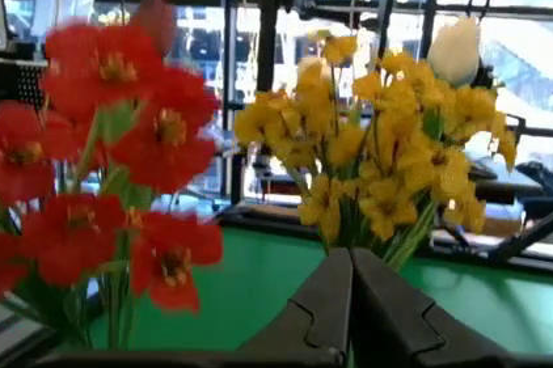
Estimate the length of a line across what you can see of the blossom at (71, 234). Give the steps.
Physical size ≈ 3.9 cm
Opposite edges: (37, 257), (119, 203)
Size in the image = √((119 − 37)² + (257 − 203)²) = 98 px
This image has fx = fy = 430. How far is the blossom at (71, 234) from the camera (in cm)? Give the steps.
Depth = focal length × physical size ÷ size in the image = 430 × 3.9 ÷ 98 = 17.1 cm
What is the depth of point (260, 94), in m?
0.29
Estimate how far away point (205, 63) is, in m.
3.53
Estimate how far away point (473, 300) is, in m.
0.62
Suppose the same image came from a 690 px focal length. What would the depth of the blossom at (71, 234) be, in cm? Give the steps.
Depth = focal length × physical size ÷ size in the image = 690 × 3.9 ÷ 98 = 27.5 cm
